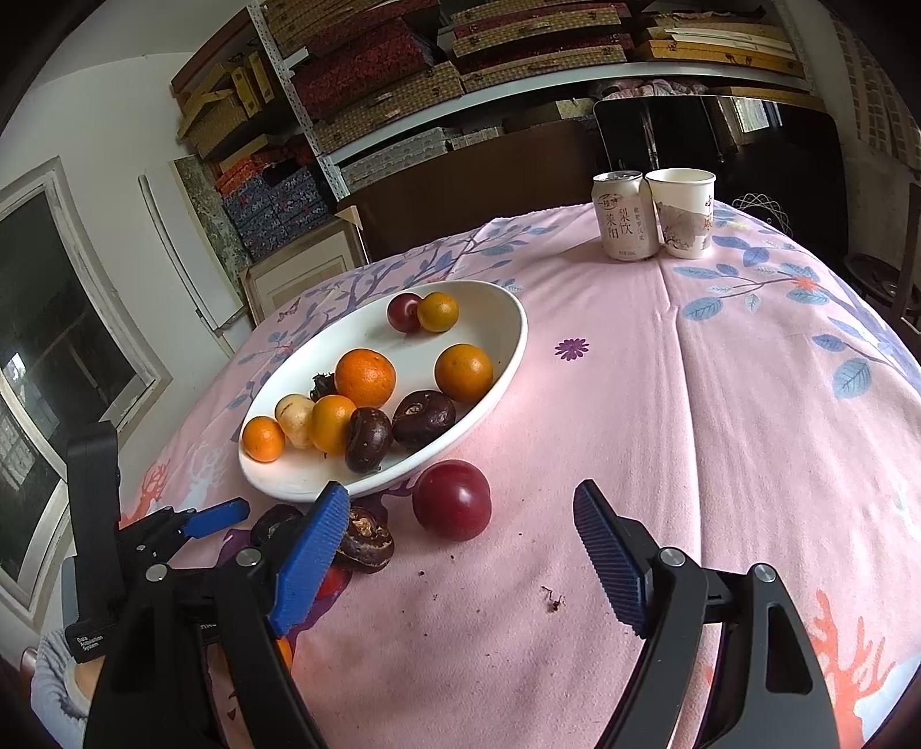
Q: Rotate this picture by 180°. Which side is the paper cup on relative to the red tomato seen at (452, 505), right or left?
A: left
Q: If you slide a card upward over the picture from the bottom, which of the red tomato seen at (452, 505) or the paper cup disappears sooner?
A: the red tomato
Q: From the middle of the image, which direction, right or left, should a sideways sweep go so that it meets the pink patterned cloth seen at (740, 407) on its way to the border?
A: right
Q: If a pan meant to centre the paper cup went the wrong way, which edge of the view would the paper cup drift toward, right or left?
A: right
